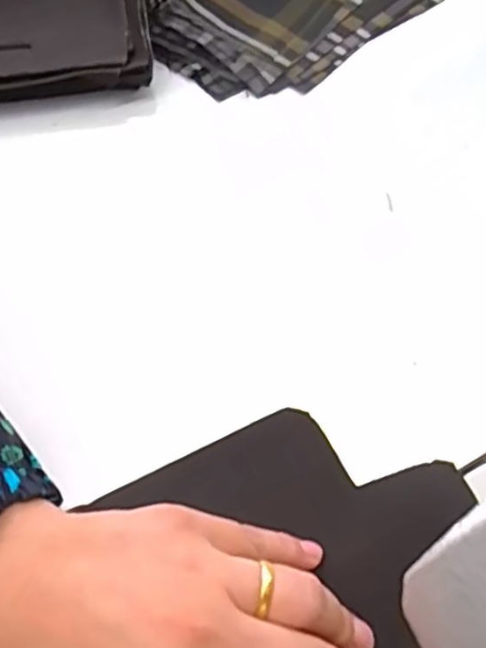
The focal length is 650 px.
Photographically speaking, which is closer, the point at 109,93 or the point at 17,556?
the point at 17,556

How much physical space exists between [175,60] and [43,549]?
1.074 ft

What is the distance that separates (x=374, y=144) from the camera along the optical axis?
1.495 feet

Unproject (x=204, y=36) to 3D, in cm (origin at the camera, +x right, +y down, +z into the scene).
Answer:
(-2.5, -19.1, 42.4)

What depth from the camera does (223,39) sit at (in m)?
0.426

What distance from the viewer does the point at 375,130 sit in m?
0.454

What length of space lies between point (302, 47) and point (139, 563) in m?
0.358

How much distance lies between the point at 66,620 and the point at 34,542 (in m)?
0.030

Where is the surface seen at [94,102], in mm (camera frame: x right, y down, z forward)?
(-96, -143, 411)

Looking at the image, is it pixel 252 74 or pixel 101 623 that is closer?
pixel 101 623

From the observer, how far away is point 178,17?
427mm

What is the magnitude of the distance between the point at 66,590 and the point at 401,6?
1.476ft

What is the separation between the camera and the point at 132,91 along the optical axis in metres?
0.414

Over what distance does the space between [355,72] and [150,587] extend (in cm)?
36.2

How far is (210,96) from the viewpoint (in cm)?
42.7

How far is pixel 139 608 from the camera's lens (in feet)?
0.711

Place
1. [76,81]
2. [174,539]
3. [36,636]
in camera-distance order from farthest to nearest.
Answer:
[76,81] > [174,539] > [36,636]

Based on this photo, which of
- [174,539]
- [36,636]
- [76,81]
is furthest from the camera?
[76,81]

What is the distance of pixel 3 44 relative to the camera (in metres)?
0.410

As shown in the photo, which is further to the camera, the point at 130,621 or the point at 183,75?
the point at 183,75

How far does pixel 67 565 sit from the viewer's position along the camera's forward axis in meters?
0.228

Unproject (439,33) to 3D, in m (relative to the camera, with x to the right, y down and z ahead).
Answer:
(0.144, -0.214, 0.474)

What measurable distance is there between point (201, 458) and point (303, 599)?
0.084 metres
